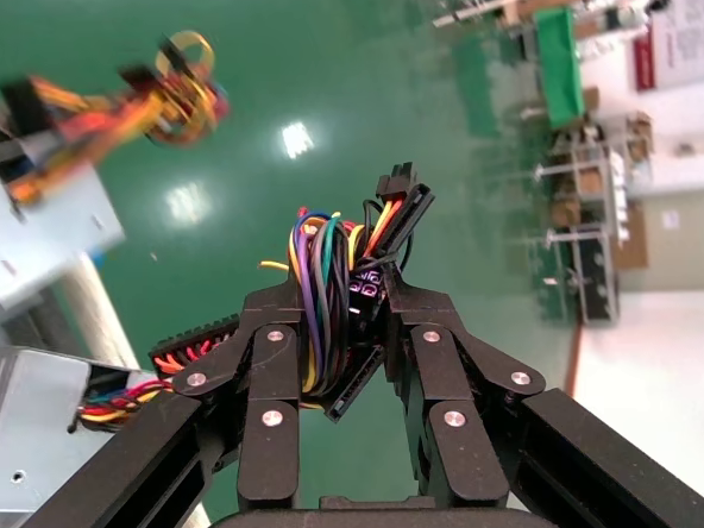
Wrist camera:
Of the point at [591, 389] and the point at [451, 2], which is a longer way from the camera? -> The point at [591, 389] is farther.
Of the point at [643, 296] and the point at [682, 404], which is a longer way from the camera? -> The point at [643, 296] is farther.
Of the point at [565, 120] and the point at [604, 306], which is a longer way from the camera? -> The point at [604, 306] is farther.
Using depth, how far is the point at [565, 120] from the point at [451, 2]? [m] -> I'd say 1.73 meters.
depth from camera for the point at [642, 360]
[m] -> 5.24 meters or so.
